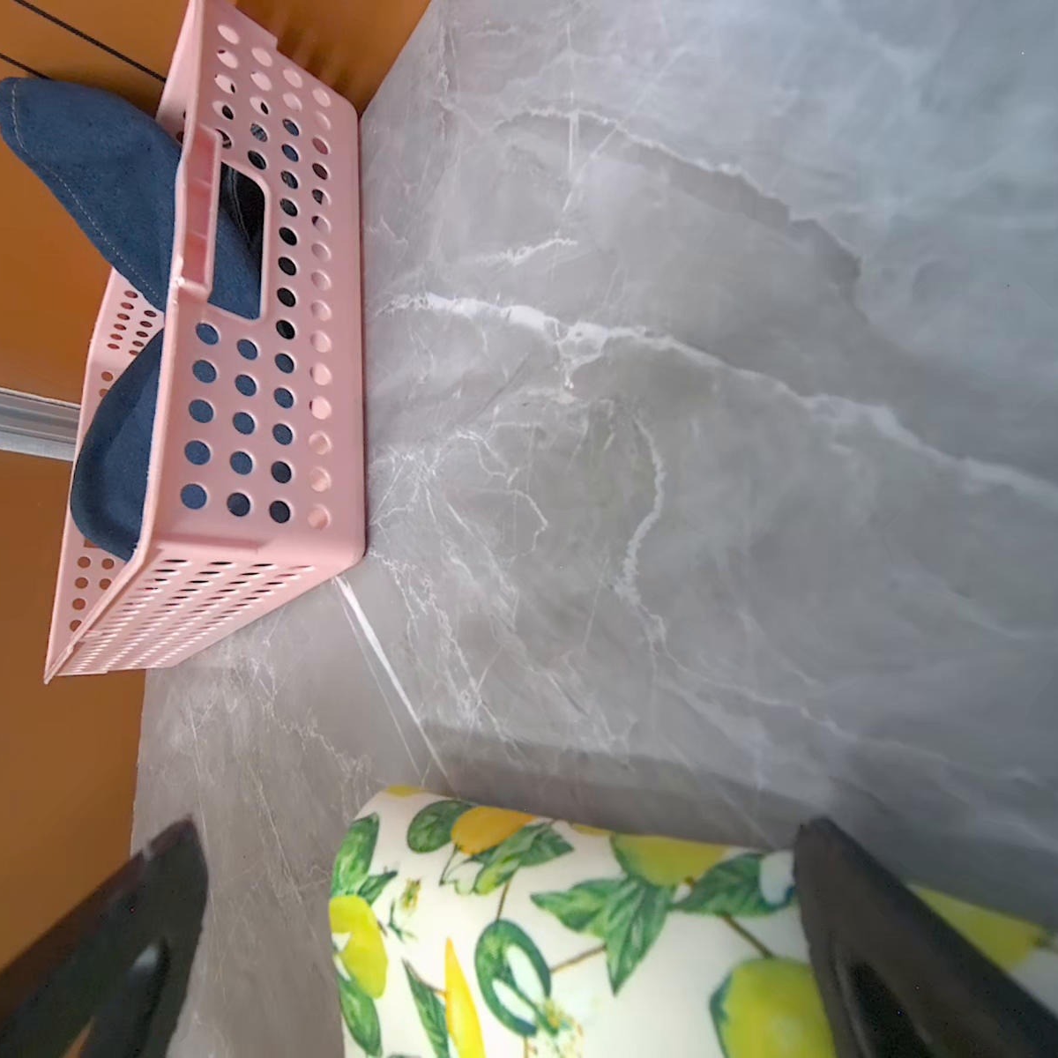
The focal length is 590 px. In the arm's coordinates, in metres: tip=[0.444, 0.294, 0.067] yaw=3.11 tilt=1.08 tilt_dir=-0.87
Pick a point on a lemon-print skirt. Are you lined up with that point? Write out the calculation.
Lemon-print skirt: at (526, 938)
Spot straight below the gripper: (677, 806)
Offset right in the picture: about -0.015 m
Offset up in the picture: about -0.021 m
Picture right, in the arm's axes = (cos(yaw), sin(yaw)) = (cos(3.11), sin(3.11)) = (-1.000, 0.032)
Picture up, in the arm's axes = (-sin(yaw), cos(yaw)) = (-0.032, -1.000)
Move = offset right * picture right + offset up * picture up = -0.015 * (-1.000, 0.032) + (-0.021) * (-0.032, -1.000) = (0.016, 0.021) m
New position = tip + move = (0.444, 0.294) + (0.016, 0.021) = (0.460, 0.315) m
Distance to move = sqrt(0.016^2 + 0.021^2) = 0.026 m
Lined up (within 0.02 m)? 0.026 >= 0.02, so no
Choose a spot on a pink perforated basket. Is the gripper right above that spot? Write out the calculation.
Pink perforated basket: at (256, 472)
Spot straight below the gripper: (677, 806)
Offset right in the picture: about -0.133 m
Offset up in the picture: about 0.092 m
Picture right, in the arm's axes = (cos(yaw), sin(yaw)) = (cos(3.11), sin(3.11)) = (-1.000, 0.032)
Picture up, in the arm's axes = (-sin(yaw), cos(yaw)) = (-0.032, -1.000)
Move = offset right * picture right + offset up * picture up = -0.133 * (-1.000, 0.032) + 0.092 * (-0.032, -1.000) = (0.130, -0.096) m
New position = tip + move = (0.444, 0.294) + (0.130, -0.096) = (0.574, 0.198) m
Distance to move = sqrt(0.130^2 + (-0.096)^2) = 0.162 m
Lined up (within 0.02 m)? 0.162 >= 0.02, so no
